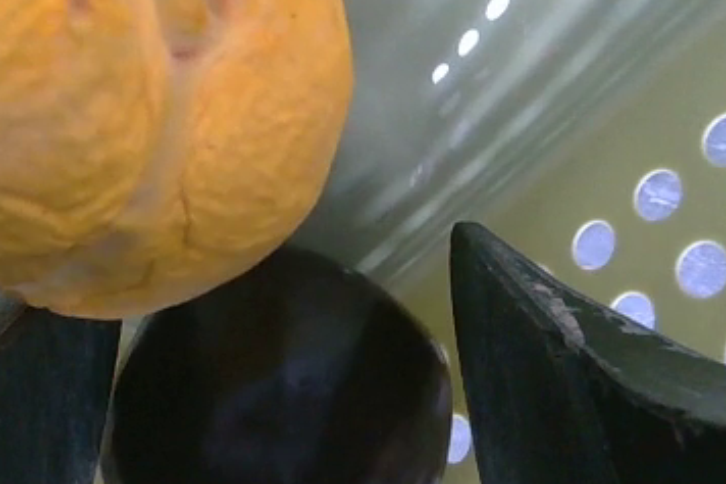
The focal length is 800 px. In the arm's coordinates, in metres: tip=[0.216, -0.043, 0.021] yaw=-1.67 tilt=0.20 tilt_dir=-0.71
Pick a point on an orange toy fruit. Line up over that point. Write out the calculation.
Orange toy fruit: pixel (72, 47)
Where the gripper would land: (283, 236)
Gap right in the picture ≈ -0.023 m
Gap up in the picture ≈ 0.070 m
Picture right, in the arm's axes = (cos(yaw), sin(yaw)) = (cos(-1.67), sin(-1.67)) = (-0.099, -0.995)
Picture up, in the arm's axes = (-sin(yaw), cos(yaw)) = (0.995, -0.099)
Move = gap right × picture right + gap up × picture up = -0.023 × (-0.099, -0.995) + 0.070 × (0.995, -0.099) = (0.072, 0.016) m
New position = tip + move = (0.216, -0.043) + (0.072, 0.016) = (0.288, -0.027) m
Length of the move = √(0.072² + 0.016²) = 0.074 m
Lined up before the move (within 0.02 m)? 0.074 ≥ 0.02, so no
